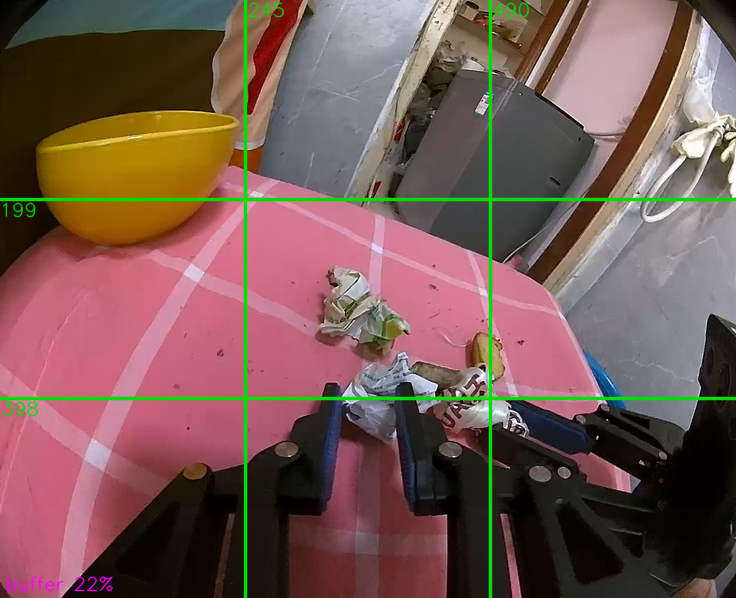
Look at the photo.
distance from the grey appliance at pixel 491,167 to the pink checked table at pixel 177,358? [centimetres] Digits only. 109.4
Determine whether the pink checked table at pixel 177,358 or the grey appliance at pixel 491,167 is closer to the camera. pink checked table
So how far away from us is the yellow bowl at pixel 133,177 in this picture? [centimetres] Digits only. 9.6
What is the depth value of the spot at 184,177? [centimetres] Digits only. 12.1
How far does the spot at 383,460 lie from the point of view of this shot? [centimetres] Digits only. 11.6
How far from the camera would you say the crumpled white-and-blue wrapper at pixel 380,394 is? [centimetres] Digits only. 12.6
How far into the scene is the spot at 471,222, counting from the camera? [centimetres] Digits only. 109.8
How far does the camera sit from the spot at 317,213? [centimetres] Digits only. 23.5
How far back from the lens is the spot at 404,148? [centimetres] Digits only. 141.5
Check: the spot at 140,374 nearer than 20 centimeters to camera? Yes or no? yes
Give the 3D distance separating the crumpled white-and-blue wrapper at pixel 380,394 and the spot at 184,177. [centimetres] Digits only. 14.2
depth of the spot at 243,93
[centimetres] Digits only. 29.5
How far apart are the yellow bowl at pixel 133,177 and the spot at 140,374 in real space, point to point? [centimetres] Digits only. 8.6
